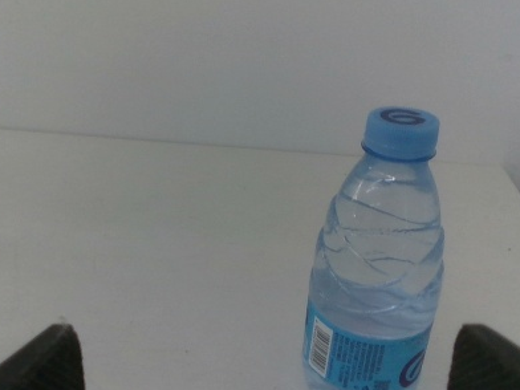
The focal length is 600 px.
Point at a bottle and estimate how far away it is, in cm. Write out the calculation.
Location: (377, 269)
Endpoints: (316, 254), (442, 272)
Size in the image = √((442 - 316)² + (272 - 254)²) = 127 px
Actual size ≈ 5.9 cm
Depth = focal length × actual size / size in the image = 600 × 5.9 / 127 = 27.9 cm
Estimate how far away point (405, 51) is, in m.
0.570
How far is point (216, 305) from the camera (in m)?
0.398
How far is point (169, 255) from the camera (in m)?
0.447
